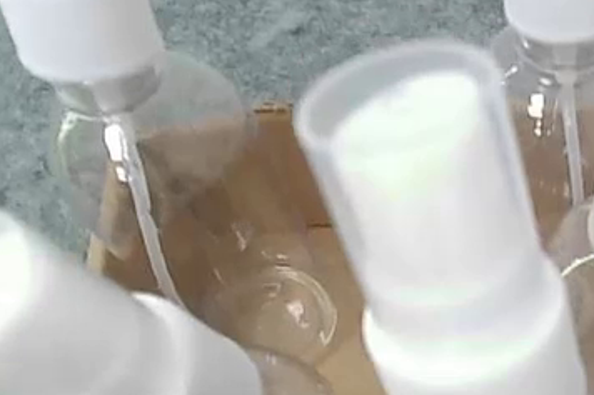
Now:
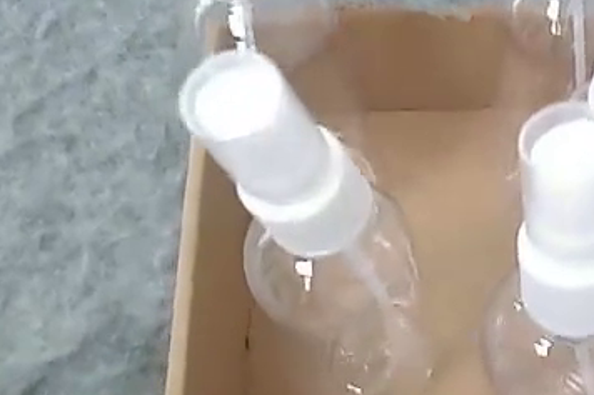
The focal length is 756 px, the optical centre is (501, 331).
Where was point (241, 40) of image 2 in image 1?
[121, 165]
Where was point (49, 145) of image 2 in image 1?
out of view
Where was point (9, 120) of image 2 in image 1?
out of view
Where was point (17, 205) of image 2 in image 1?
out of view
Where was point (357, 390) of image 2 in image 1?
out of view
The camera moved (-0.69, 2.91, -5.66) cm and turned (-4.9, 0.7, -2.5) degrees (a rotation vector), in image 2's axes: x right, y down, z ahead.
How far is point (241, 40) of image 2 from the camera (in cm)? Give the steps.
Same point in image 1: (121, 165)
Lens distortion: small
Corrected for the turn = (121, 165) rotated by (4.9, -0.7, 2.5) degrees = (109, 77)
Parallax in x = 109 - 241 = -132 px
Pixels from centre = 109 - 501 = -392 px
Depth = (focal length * move right - pixels from centre * move ahead) / parallax = (756 * (-0.69) - (-392) * (-5.66)) / (-132) = (-521.64 - 2218.72) / (-132) = -2740.36 / (-132) = 20.8 cm
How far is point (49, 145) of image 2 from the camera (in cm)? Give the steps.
Same point in image 1: out of view, so can't triangulate
Depth ≈ 30.3 cm
